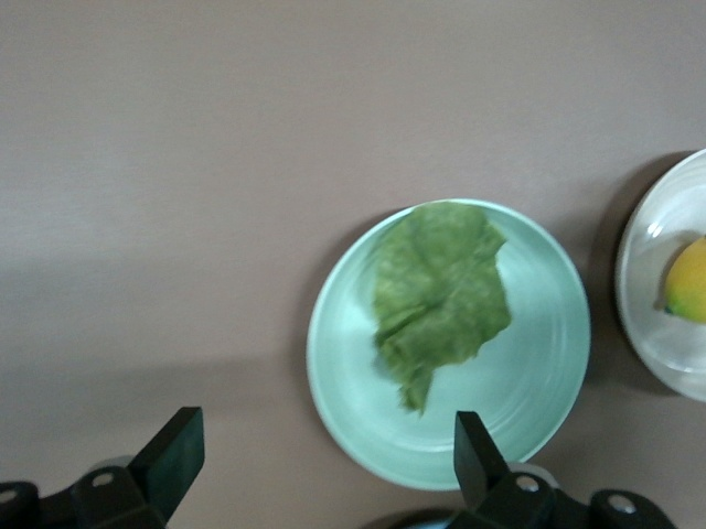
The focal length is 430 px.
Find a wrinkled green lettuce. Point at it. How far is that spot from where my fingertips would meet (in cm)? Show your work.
Where the fingertips would meet: pixel (329, 430), depth ≈ 16.4 cm
Wrinkled green lettuce: pixel (439, 303), depth ≈ 28.6 cm
Forward = object depth - fingertip depth = 28.6 - 16.4 = 12.2 cm
Right of the fingertips ≈ 6.6 cm
Down from the fingertips ≈ -3.9 cm
Distance = sqrt(forward^2 + right^2 + down^2) = sqrt(12.2^2 + 6.6^2 + (-3.9)^2) = 14.4 cm
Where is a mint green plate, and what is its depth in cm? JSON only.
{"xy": [523, 380], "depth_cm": 31.1}
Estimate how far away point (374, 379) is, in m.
0.293
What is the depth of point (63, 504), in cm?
10.2
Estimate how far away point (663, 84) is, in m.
0.320
